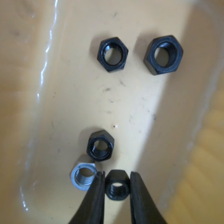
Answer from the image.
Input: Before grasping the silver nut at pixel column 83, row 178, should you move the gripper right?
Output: no
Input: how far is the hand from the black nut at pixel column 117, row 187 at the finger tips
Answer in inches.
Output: I'd put it at 0.2 in.
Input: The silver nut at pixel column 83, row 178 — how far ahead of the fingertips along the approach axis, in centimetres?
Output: Roughly 1.1 cm ahead of the tips.
